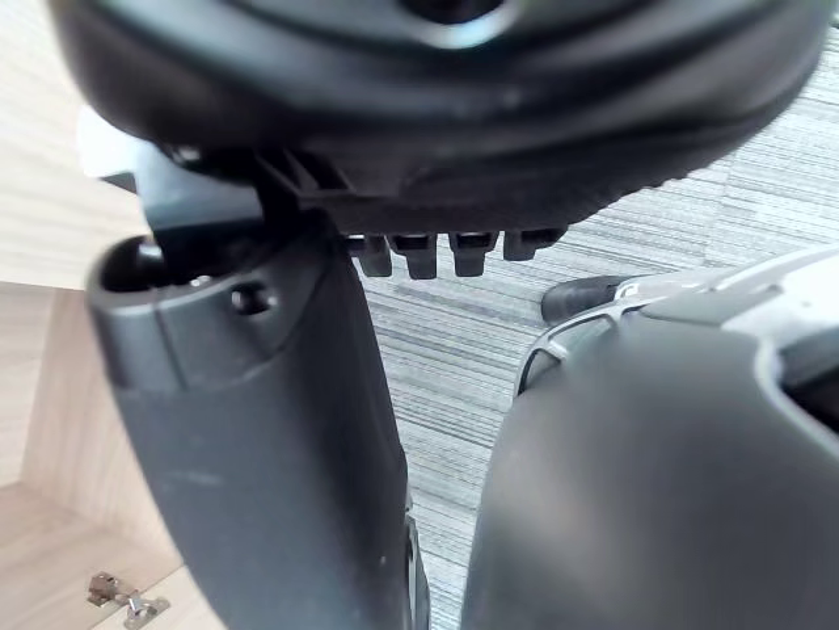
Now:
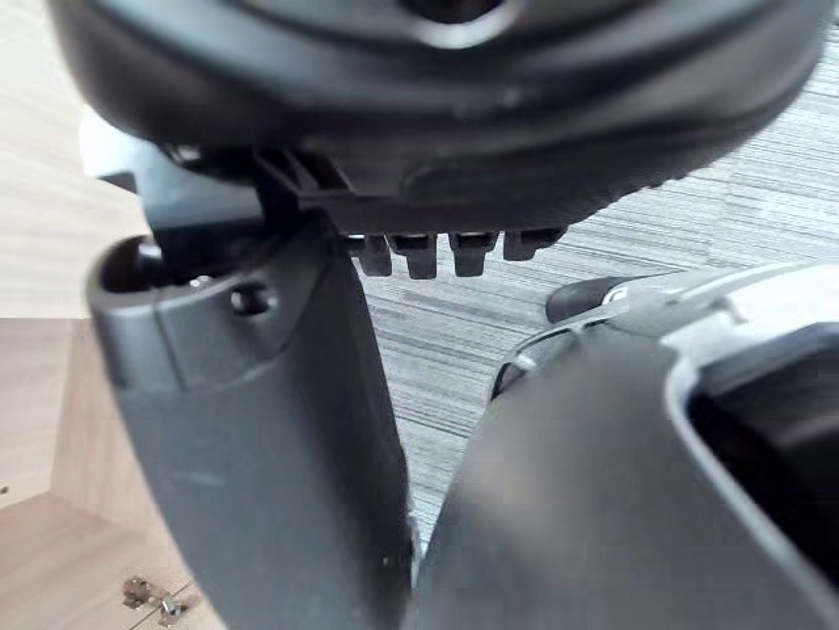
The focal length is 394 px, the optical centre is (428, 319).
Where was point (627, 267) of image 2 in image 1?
[622, 266]
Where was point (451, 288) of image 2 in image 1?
[446, 284]
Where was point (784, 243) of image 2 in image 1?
[780, 246]
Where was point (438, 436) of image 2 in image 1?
[427, 434]
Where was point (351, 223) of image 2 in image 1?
on the gripper
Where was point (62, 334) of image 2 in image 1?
[41, 318]
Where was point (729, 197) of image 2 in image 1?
[725, 199]
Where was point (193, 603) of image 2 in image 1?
[162, 605]
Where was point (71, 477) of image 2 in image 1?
[42, 467]
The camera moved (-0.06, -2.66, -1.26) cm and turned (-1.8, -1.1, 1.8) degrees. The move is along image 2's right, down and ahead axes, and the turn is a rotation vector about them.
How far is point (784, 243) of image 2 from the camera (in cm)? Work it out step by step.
Match in image 1: (780, 246)
Lens distortion: small
Corrected for the turn = (780, 246) rotated by (1.8, 1.1, -1.8) degrees = (794, 220)
Disparity in y = 220 - 243 = -23 px
Pixels from centre = 220 - 319 = -99 px
Depth = (focal length · move down - pixels from centre · move ahead) / disparity = (394 · (-2.66) - (-99) · (-1.26)) / (-23) = (-1048.04 - 124.74) / (-23) = -1172.78 / (-23) = 51.0 cm
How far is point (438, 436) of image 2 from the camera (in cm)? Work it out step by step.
Match in image 1: (427, 434)
Lens distortion: small
Corrected for the turn = (427, 434) rotated by (1.8, 1.1, -1.8) degrees = (438, 421)
Disparity in y = 421 - 436 = -15 px
Pixels from centre = 421 - 319 = 102 px
Depth = (focal length · move down - pixels from centre · move ahead) / disparity = (394 · (-2.66) - 102 · (-1.26)) / (-15) = (-1048.04 - (-128.52)) / (-15) = -919.52 / (-15) = 61.3 cm
